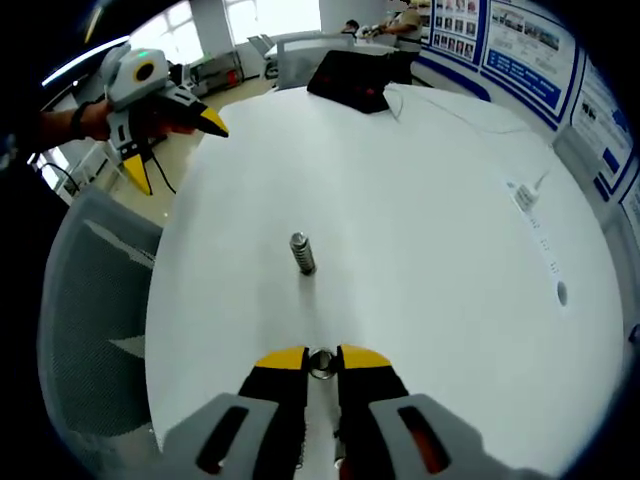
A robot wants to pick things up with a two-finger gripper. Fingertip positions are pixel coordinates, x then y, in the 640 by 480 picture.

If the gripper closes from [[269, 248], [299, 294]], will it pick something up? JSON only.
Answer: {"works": false, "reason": "slips"}

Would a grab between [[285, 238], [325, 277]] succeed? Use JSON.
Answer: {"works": true}

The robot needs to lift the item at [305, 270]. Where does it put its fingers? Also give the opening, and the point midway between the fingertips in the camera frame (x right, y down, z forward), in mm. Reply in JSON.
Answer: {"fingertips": [[284, 263], [323, 250]], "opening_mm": 36, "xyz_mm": [-17, 8, 185]}

